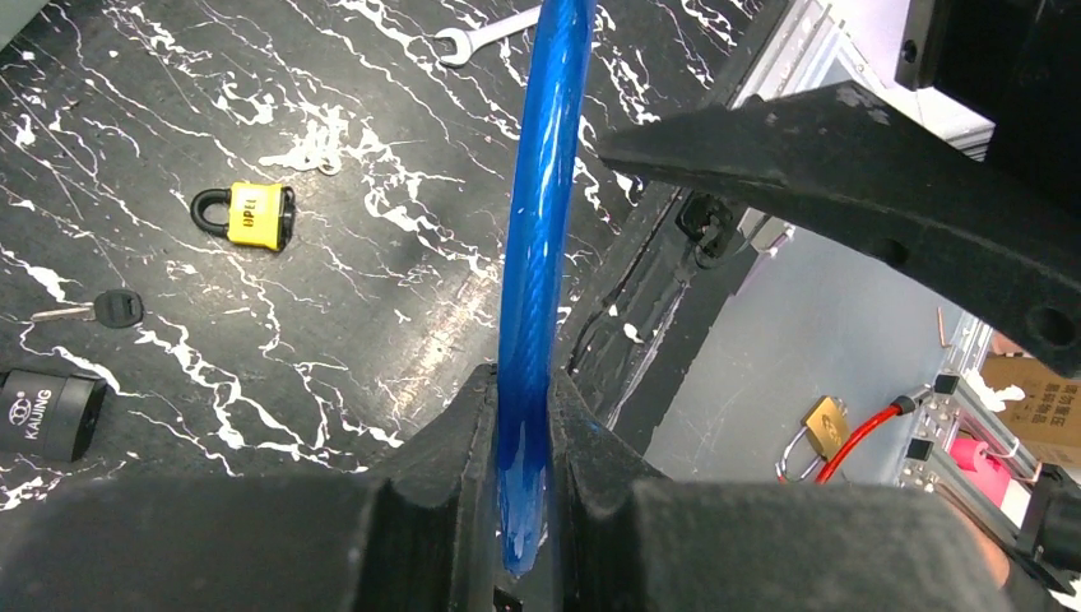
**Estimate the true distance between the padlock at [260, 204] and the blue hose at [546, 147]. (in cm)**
36.0 centimetres

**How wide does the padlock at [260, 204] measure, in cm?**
4.5 centimetres

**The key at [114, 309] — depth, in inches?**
15.2 inches

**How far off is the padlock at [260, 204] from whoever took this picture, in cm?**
40.6 centimetres

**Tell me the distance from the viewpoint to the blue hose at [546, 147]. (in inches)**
4.4 inches

